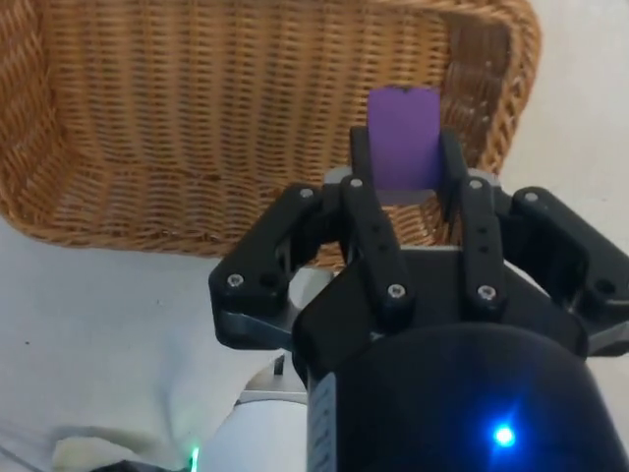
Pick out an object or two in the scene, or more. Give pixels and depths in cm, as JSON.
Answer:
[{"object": "purple block", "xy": [404, 137], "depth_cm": 21.6}, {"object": "basket", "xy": [178, 129], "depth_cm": 37.8}]

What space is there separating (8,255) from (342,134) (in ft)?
0.901

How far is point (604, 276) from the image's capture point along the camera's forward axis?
154 millimetres

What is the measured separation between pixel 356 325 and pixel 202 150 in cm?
27.6

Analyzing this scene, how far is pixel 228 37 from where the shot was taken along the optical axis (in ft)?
1.123

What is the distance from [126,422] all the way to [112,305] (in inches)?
6.31

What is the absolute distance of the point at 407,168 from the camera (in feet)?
0.703

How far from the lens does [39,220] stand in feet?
1.226

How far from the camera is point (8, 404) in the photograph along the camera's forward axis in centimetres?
57.7

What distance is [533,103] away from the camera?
1.277ft

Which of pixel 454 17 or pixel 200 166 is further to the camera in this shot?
pixel 200 166

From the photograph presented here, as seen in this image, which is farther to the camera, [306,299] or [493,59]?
[306,299]

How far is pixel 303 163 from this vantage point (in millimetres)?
399

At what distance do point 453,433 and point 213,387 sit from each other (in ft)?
1.547

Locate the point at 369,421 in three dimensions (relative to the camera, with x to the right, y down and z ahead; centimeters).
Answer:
(1.0, 3.2, 10.9)

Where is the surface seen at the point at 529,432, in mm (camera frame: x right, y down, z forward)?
(36, 32, 103)

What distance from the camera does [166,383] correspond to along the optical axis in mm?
554

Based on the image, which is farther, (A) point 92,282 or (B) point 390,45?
(A) point 92,282
